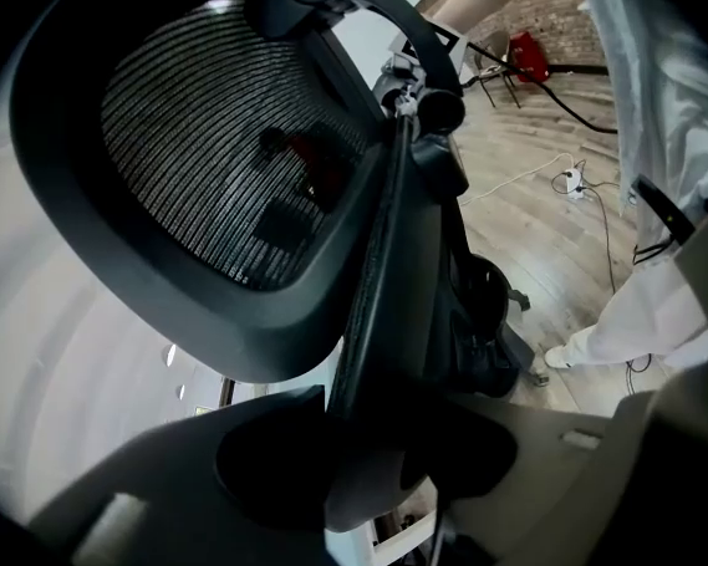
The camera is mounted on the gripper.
Question: What is the distance between pixel 518,285 and pixel 462,151, measured point to point? (Unit: cm)
Answer: 156.1 centimeters

Question: Estimate how far pixel 482,243 lies from pixel 535,347 in the physical scene. (Unit: cm)
Answer: 75.2 centimeters

Question: Distance between pixel 475,144 and pixel 482,167 please
(Unit: cm)
Answer: 39.4 centimeters

Question: pixel 462,151 vs pixel 482,243, which is further away
Answer: pixel 462,151

Question: Camera-to-pixel 535,347 range? (Unit: cm)
Answer: 64.0 centimeters

